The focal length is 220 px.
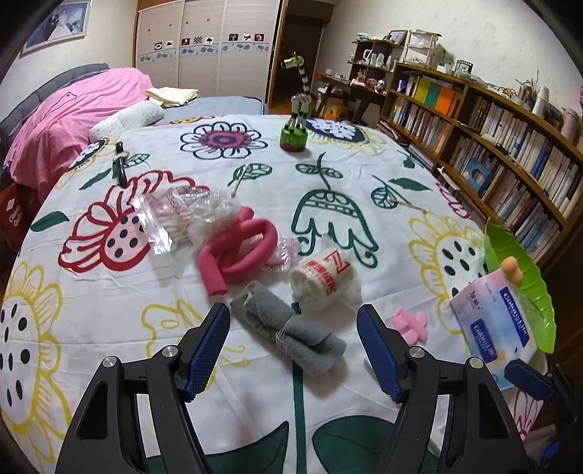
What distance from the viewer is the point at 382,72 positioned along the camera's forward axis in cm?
152.1

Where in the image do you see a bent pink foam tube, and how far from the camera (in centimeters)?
[238, 252], 18.4 centimeters

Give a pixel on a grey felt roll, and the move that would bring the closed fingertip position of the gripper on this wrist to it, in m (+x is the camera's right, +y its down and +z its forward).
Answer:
(291, 327), offset (0.000, 0.019, 0.012)

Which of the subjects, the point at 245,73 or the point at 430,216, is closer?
the point at 430,216

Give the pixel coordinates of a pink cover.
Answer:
(72,109)

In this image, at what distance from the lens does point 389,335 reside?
0.277 feet

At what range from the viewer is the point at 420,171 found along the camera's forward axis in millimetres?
407

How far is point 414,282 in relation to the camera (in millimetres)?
210

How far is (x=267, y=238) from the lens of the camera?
18.4 centimetres

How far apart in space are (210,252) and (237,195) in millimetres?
105

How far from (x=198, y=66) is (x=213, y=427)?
12.547 feet

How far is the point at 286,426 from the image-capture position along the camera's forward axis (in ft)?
0.375

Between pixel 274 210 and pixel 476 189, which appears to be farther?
pixel 476 189

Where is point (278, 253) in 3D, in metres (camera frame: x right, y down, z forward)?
(-0.011, 0.005, 0.193)

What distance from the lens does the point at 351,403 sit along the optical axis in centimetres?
12.9

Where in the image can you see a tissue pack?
(492, 327)

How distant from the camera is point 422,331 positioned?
0.170 meters

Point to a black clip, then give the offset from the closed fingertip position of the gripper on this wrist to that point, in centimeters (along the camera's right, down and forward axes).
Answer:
[120,164], offset (-25.0, -15.6, 11.0)

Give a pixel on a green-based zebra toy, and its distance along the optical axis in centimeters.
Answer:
(296, 135), 32.4 centimeters

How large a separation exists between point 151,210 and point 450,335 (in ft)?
1.061

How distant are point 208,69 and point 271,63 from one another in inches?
37.55

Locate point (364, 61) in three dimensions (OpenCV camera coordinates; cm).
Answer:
(74.7, -193.3, 164.4)
